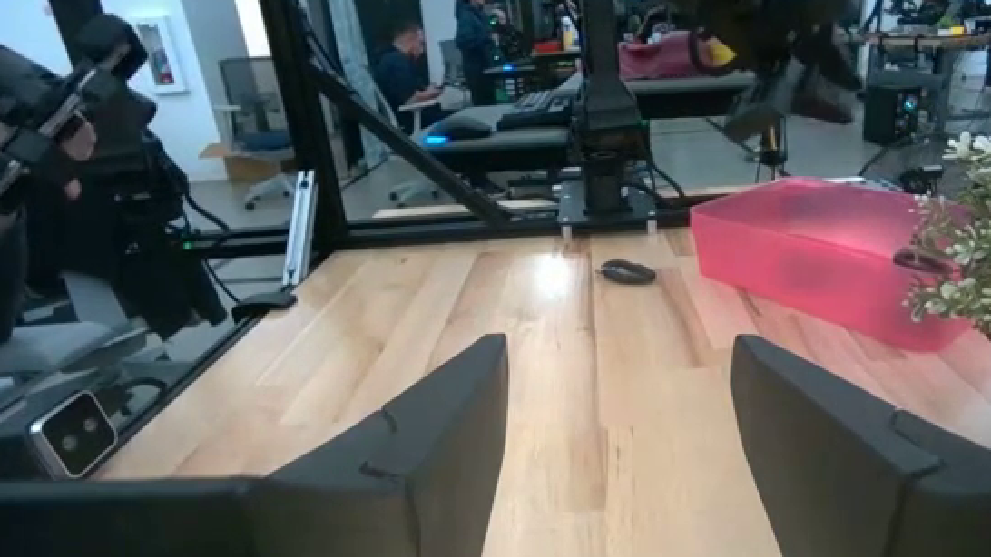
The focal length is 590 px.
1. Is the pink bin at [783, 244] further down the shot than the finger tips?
No.
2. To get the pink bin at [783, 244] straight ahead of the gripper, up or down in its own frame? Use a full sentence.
To aim directly at the pink bin at [783, 244], the end effector must shift, in its own frame, down.
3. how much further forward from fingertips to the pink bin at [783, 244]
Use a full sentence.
Moving straight along its axis, the tool tip reaches the level of the pink bin at [783, 244] after 38.2 cm.
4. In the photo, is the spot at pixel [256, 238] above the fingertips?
Yes.
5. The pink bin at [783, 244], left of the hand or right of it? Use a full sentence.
With the gripper as reference, the pink bin at [783, 244] sits to the right.
